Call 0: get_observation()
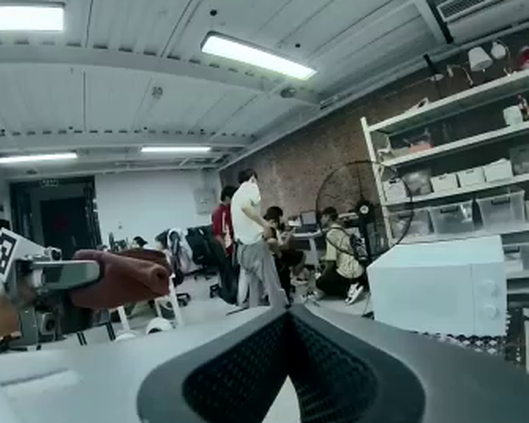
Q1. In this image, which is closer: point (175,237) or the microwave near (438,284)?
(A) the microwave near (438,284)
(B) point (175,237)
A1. (A) the microwave near (438,284)

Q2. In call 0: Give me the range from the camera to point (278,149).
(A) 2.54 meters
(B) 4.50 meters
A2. (B) 4.50 meters

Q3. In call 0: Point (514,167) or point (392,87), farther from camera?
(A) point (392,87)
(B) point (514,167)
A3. (A) point (392,87)

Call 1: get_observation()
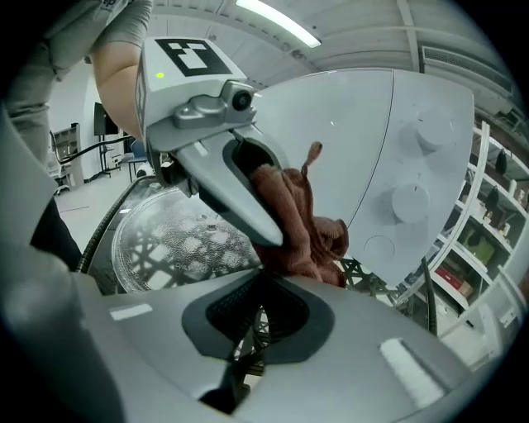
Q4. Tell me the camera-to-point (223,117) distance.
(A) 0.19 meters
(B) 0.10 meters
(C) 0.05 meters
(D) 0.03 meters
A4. (B) 0.10 meters

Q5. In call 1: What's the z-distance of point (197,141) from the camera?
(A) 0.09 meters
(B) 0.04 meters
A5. (A) 0.09 meters

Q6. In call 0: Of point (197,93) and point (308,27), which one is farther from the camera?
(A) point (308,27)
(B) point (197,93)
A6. (B) point (197,93)

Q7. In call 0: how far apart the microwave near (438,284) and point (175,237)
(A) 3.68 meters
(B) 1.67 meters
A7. (A) 3.68 meters

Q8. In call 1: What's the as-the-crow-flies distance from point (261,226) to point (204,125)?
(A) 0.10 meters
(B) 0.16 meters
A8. (A) 0.10 meters

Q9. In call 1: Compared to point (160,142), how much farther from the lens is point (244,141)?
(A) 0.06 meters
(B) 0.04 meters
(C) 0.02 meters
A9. (B) 0.04 meters

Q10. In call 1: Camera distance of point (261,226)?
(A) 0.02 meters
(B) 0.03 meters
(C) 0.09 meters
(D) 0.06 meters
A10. (C) 0.09 meters

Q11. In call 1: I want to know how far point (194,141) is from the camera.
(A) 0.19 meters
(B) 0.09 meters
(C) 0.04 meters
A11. (B) 0.09 meters

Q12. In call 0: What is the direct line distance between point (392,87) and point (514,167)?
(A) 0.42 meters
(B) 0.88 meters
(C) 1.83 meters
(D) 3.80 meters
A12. (C) 1.83 meters

